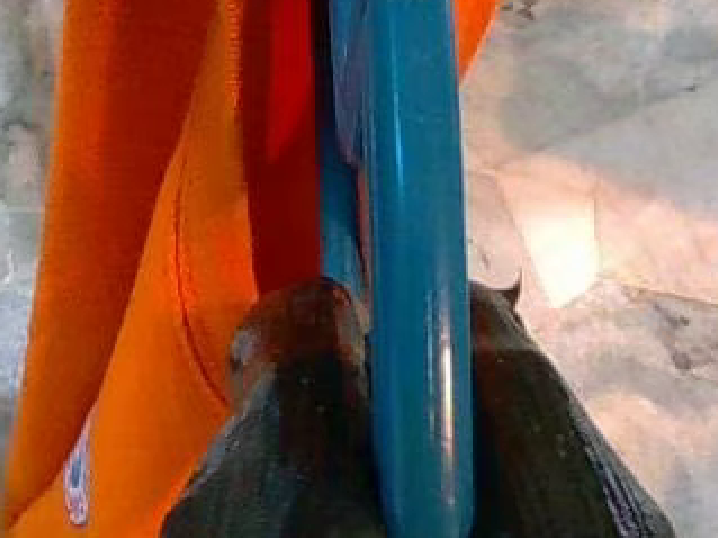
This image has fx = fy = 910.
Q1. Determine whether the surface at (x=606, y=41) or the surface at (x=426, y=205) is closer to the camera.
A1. surface at (x=426, y=205)

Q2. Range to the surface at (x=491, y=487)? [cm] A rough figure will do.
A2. 6

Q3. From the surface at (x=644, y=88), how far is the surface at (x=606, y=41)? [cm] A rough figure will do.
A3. 7

